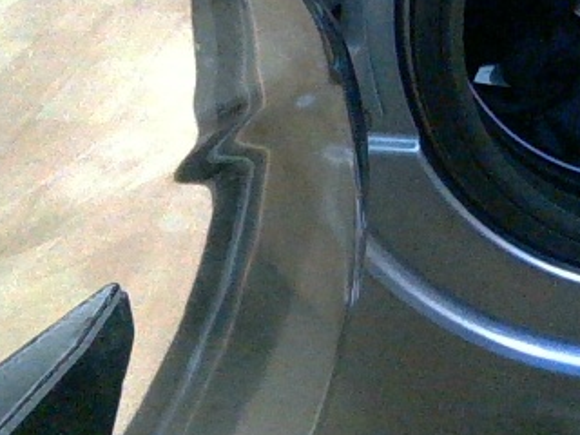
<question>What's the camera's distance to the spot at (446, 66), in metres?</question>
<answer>0.375</answer>
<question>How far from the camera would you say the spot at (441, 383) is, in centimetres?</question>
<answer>50.7</answer>
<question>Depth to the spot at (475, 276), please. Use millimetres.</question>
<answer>454</answer>
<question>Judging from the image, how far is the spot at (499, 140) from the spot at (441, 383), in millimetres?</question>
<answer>176</answer>
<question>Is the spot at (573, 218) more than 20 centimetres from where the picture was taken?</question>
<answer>yes</answer>
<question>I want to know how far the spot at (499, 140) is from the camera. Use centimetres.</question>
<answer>45.2</answer>
